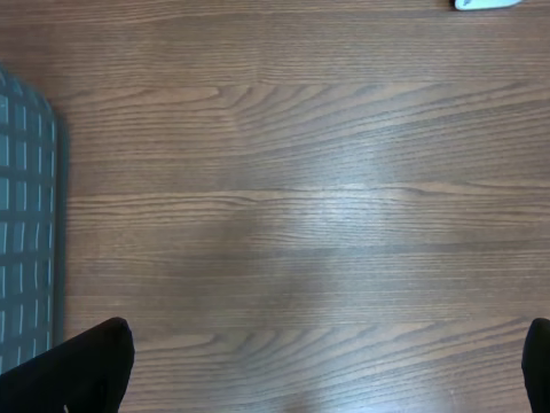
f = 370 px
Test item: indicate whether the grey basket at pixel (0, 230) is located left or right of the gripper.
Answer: left
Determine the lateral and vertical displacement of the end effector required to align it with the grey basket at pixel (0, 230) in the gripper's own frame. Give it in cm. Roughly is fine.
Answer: left by 27 cm / down by 8 cm
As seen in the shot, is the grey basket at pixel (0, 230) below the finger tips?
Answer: no
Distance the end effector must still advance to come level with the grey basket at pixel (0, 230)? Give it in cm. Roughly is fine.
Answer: 20 cm
